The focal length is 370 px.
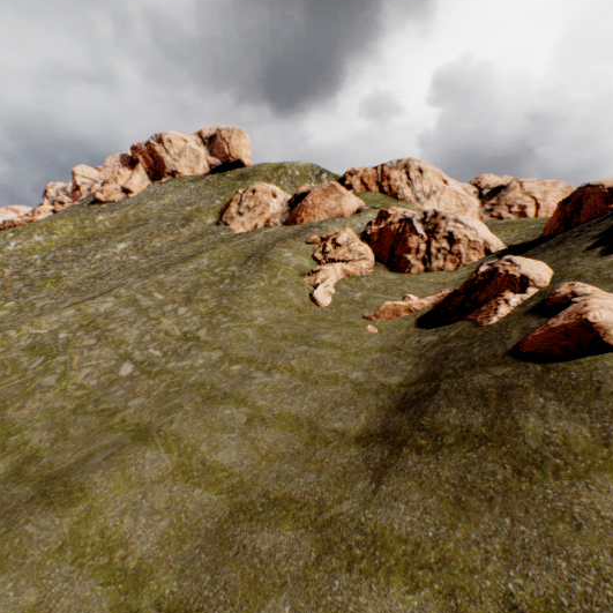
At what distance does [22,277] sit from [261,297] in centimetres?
3466

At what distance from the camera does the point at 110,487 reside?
11.5 m

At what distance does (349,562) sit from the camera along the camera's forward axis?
762cm

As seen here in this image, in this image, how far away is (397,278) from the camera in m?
30.5

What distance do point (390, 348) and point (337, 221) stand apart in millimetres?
26773

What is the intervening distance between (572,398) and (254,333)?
55.7 feet

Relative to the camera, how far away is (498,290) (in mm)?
16765

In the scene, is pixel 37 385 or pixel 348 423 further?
pixel 37 385

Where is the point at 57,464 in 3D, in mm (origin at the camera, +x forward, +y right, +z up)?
(13765, -9049, -5719)

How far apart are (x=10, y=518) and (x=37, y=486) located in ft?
5.25

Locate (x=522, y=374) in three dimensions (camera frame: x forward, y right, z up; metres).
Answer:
(10.41, 6.12, -1.91)

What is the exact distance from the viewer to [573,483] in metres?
7.44

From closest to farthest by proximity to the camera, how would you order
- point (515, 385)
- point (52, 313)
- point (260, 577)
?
point (260, 577)
point (515, 385)
point (52, 313)

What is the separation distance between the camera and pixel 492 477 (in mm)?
8170

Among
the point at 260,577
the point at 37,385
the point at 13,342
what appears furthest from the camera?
the point at 13,342

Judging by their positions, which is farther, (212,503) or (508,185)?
(508,185)

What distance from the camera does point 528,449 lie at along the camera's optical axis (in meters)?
8.39

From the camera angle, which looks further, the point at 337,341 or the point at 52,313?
the point at 52,313

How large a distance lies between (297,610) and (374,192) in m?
61.6

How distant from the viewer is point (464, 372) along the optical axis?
39.7ft

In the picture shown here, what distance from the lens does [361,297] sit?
88.9 feet

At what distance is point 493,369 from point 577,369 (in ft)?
7.32

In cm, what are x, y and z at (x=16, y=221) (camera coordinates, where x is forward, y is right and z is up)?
(7624, -5924, 1764)
